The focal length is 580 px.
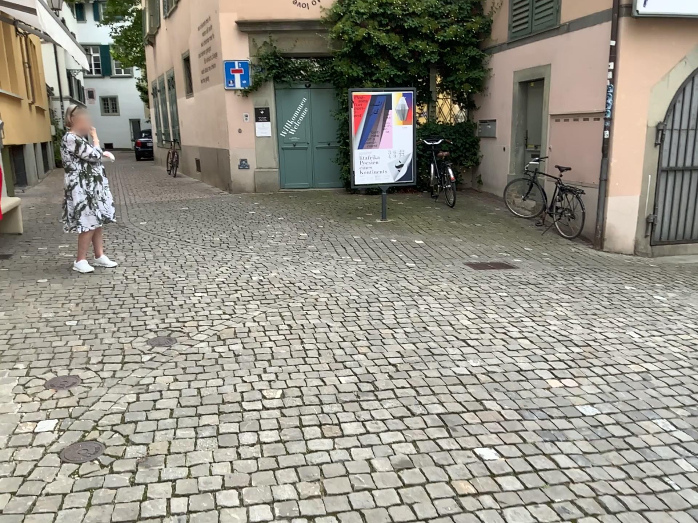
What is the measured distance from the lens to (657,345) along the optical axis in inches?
162

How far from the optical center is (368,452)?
2629 millimetres

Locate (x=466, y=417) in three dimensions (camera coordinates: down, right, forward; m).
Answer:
(0.80, 0.63, 2.99)

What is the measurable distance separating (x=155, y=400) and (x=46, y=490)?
810 mm

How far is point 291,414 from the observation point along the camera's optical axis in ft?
9.69

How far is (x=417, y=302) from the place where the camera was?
4902mm

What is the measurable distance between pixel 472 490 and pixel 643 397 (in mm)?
1542

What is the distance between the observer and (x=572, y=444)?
2.79 m

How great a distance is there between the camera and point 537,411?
122 inches

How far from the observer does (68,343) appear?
3.80 metres

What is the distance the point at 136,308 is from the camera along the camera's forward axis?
455 cm

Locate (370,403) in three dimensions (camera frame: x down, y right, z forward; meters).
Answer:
(0.76, 0.15, 3.10)

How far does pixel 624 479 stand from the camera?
2.52m

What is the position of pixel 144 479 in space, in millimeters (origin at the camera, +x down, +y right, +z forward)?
(896, -817, 2385)

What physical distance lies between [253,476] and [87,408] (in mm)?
1080

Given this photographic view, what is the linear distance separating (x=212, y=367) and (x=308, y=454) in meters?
1.11

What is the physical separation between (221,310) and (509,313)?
232 centimetres
